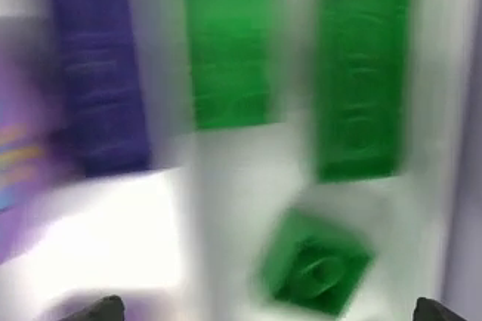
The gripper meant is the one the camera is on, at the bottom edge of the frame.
Along the tool's pointing axis, how far past the tip is the dark green brick at [315, 262], in centimeters?
Answer:
4.2
Lateral offset, tool tip to the dark green brick at [315, 262], in centimeters?
Answer:
1.5 to the right
gripper pushed 6 centimetres where it points... still short of the dark green lego at [361, 49]?
Answer:
Yes
